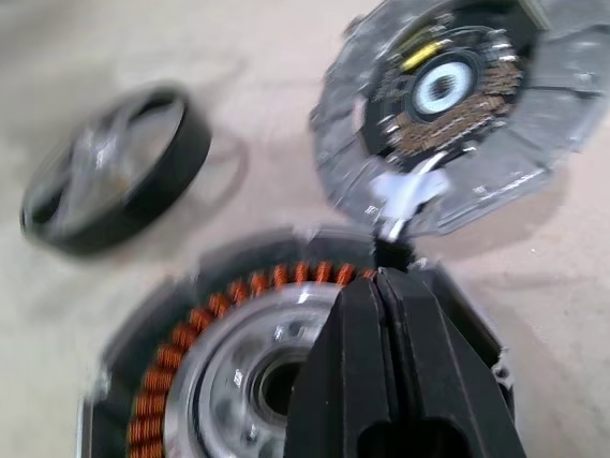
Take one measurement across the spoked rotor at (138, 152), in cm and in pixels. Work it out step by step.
True size ≈ 7.4 cm
Edges: (47, 244), (190, 101)
Apparent size = √((190 - 47)² + (244 - 101)²) = 202 px
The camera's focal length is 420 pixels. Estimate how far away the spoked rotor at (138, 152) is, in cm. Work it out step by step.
Depth = focal length × true size / apparent size = 420 × 7.4 / 202 = 15.4 cm
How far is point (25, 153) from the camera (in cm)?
22.4
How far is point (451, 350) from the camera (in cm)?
6.6
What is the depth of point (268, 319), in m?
0.112
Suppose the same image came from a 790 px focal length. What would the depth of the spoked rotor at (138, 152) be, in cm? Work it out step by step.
Depth = focal length × true size / apparent size = 790 × 7.4 / 202 = 28.9 cm
